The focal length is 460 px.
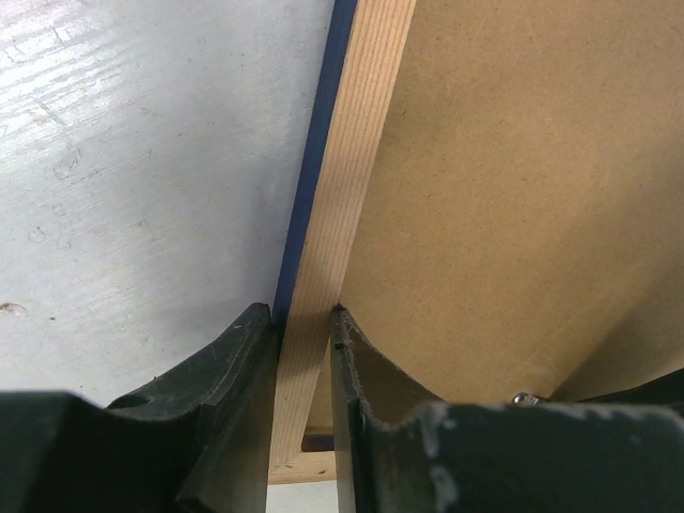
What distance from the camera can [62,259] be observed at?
12.6 centimetres

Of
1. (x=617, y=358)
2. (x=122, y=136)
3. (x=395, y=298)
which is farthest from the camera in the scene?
(x=617, y=358)

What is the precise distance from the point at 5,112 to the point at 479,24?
0.13 metres

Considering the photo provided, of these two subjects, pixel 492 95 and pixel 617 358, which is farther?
pixel 617 358

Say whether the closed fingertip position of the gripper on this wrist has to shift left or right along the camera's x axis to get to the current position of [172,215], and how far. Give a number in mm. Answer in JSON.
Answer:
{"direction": "left", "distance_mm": 36}

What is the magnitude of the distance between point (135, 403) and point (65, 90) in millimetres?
84

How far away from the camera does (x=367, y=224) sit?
146 millimetres

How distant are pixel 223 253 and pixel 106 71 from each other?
0.06 meters

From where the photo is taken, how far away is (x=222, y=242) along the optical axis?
0.14m

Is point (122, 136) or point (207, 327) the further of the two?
point (207, 327)

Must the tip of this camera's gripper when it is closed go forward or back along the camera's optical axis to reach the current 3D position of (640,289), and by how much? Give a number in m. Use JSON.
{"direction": "forward", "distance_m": 0.048}

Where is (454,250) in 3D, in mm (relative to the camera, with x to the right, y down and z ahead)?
(38, -2, 161)

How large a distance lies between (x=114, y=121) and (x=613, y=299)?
19.5 cm

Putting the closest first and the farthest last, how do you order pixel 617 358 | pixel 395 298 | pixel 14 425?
pixel 14 425 < pixel 395 298 < pixel 617 358

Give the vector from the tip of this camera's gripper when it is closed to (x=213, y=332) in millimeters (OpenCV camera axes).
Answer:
(-29, 7, 2)

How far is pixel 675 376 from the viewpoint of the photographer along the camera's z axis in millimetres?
171

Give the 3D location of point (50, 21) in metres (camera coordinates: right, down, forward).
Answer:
(-0.068, -0.055, 0.104)

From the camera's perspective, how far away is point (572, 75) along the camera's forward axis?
0.481ft

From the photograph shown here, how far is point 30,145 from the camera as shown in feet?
0.37

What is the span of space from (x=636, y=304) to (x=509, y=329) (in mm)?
61

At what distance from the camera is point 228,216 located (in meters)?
0.14

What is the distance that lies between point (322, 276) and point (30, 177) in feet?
0.27

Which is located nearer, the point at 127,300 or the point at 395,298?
the point at 127,300

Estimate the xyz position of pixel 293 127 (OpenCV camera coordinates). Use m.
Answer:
(-0.014, -0.037, 0.133)

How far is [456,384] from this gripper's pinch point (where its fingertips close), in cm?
8.0

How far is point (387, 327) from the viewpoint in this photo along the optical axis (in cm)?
16.6

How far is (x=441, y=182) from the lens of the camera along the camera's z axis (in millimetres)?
148
